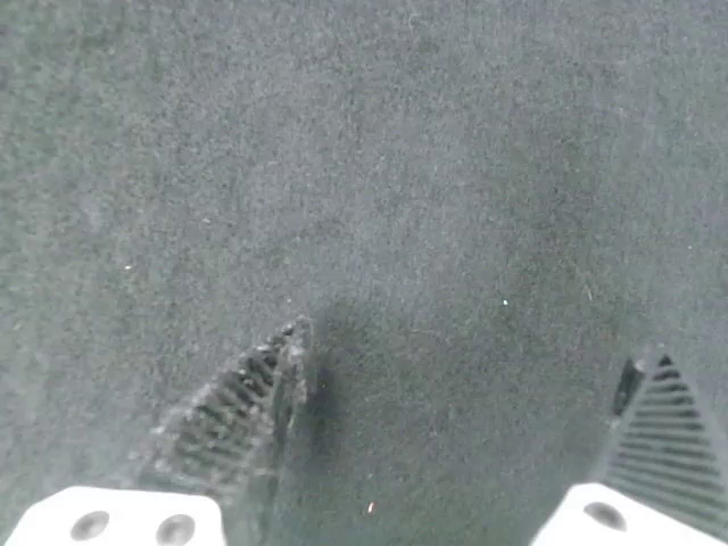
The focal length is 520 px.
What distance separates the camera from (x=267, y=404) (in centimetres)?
10.0

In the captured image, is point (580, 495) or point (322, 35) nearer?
point (580, 495)

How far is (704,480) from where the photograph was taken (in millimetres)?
79

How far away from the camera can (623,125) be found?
160 mm

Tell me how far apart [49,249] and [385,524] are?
112 millimetres

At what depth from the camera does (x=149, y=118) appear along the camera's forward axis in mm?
128

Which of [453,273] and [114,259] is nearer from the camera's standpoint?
[114,259]

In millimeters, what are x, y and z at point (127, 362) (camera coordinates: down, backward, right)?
(24, -126, -56)

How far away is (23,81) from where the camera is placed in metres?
0.122

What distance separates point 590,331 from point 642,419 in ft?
0.221

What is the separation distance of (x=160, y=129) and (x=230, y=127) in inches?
0.66

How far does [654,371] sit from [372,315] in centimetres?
6.7

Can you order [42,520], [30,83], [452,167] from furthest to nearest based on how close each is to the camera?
1. [452,167]
2. [30,83]
3. [42,520]

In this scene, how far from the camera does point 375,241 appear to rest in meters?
0.141

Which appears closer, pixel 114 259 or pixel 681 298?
pixel 114 259

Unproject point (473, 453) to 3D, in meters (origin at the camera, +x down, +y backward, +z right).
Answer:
(0.054, -0.148, 0.033)

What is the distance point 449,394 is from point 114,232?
98 millimetres

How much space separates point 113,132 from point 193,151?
0.063 ft

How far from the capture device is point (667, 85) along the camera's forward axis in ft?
0.538

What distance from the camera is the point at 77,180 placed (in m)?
0.125

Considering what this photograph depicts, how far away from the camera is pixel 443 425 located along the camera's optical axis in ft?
0.478

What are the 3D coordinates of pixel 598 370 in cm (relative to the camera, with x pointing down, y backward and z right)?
(3.2, -15.8, 7.3)

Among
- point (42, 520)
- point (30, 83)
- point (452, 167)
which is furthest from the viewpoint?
point (452, 167)
